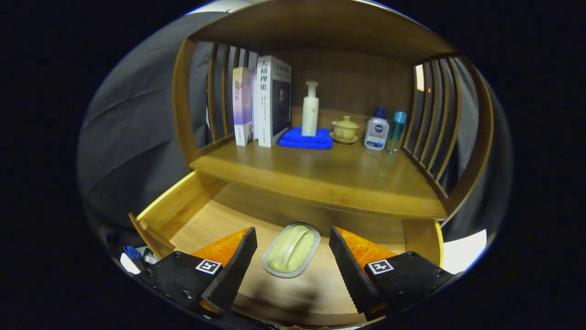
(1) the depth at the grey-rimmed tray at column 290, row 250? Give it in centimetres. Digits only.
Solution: 20.7
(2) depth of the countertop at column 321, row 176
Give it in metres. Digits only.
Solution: 0.255
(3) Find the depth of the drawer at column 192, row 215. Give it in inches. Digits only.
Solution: 10.9
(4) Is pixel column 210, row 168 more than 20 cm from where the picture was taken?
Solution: yes
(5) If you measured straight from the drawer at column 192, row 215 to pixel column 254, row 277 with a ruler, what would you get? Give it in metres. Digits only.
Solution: 0.218
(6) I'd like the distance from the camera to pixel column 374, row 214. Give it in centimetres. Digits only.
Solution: 18.2
